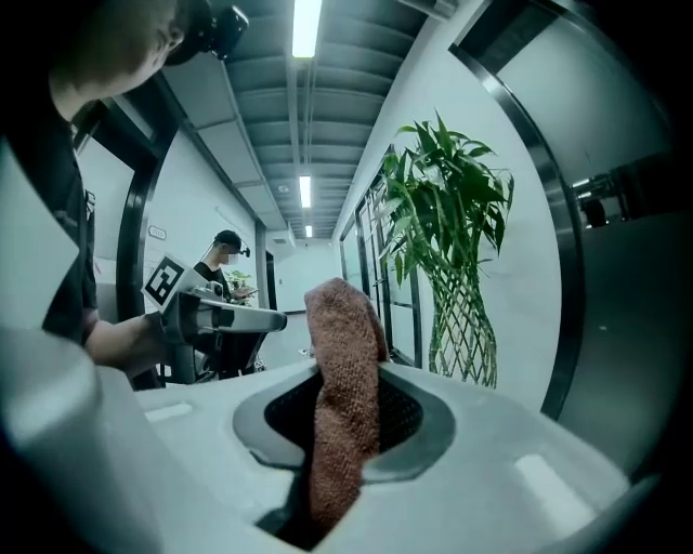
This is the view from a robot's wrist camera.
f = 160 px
Of point (354, 197) and point (403, 140), which lies nearer to the camera? Tell me briefly.
Point (403, 140) is closest.
I want to know how far point (234, 154) is from the camera. (in metres) Tell me briefly.
I'd estimate 1.64 m.
Which is further off, point (416, 350) or point (255, 141)? Tell me briefly.
Point (255, 141) is further.
